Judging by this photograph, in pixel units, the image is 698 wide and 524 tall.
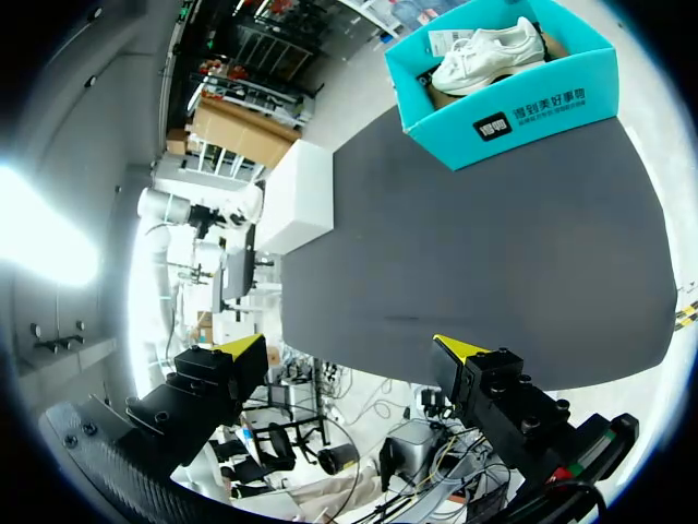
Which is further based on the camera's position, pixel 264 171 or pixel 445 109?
pixel 264 171

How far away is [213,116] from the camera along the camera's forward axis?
244.7cm

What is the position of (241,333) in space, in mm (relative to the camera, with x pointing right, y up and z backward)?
(-1846, -1281, -3449)

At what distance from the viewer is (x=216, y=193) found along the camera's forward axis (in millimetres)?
4354

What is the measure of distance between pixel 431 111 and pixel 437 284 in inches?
14.44

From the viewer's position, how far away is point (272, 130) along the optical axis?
3.062 m

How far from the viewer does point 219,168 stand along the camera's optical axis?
4203 mm

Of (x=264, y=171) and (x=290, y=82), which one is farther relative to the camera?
(x=264, y=171)

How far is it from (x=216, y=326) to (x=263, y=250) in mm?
3508

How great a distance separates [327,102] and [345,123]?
89.0 centimetres

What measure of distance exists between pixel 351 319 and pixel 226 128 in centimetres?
356.0

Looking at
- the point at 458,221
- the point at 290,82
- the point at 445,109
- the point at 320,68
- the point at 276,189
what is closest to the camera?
the point at 445,109

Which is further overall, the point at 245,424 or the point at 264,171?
the point at 264,171

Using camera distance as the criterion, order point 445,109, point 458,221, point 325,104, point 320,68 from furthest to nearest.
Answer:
1. point 320,68
2. point 325,104
3. point 458,221
4. point 445,109

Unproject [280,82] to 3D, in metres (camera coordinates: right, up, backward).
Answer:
(-1.170, 2.925, -2.914)

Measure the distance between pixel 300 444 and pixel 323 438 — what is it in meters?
0.350

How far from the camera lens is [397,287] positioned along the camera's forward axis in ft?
1.600

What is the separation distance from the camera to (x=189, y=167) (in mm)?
3958

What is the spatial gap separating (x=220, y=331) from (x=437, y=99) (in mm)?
4021

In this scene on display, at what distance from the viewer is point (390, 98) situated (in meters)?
1.727

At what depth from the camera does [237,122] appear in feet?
8.794

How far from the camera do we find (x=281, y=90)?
9.463ft

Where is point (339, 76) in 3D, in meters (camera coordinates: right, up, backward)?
(-0.161, 2.601, -2.584)
